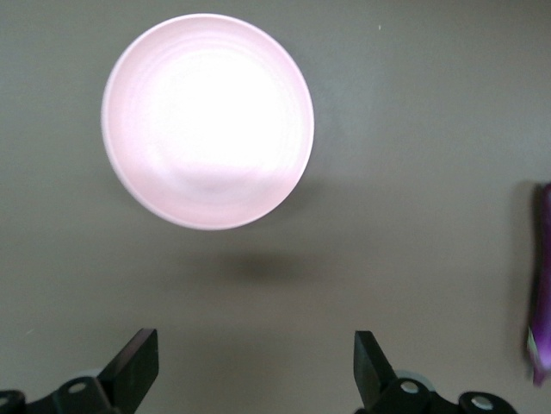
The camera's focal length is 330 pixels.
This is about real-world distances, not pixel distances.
Prompt: Distance from pixel 91,15 to pixel 412,163?
Response: 34.9 cm.

Prompt: What's the camera-distance offset of pixel 265,318 beyond pixel 188,119?
Response: 5.2 cm.

Prompt: Roughly how far is pixel 188,119 from pixel 172,167 in the actual scene?
Response: 5.0 cm.

Prompt: quick q: pixel 79,37 under 20 cm from the cam? Answer yes or no.
Response: No.

Prompt: Distance of pixel 412,163 from the lens?
Response: 35.4 cm.

Prompt: How far away from the viewer does pixel 172,167 sit?
Response: 33.5 cm.

Prompt: So how far is pixel 79,37 from pixel 265,318?
Response: 34.3 cm.

